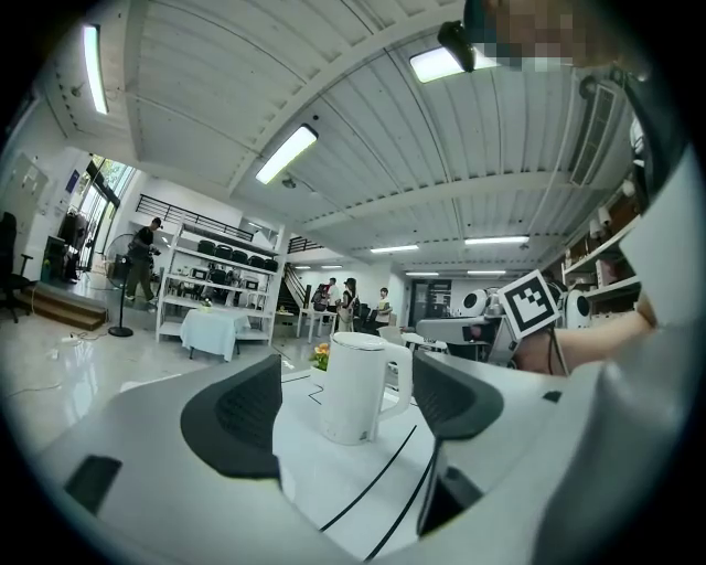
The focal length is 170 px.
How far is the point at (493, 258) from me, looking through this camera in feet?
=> about 13.0 ft
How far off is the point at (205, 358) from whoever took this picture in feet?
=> about 5.5 ft
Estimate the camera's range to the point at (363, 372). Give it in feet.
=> about 1.0 ft
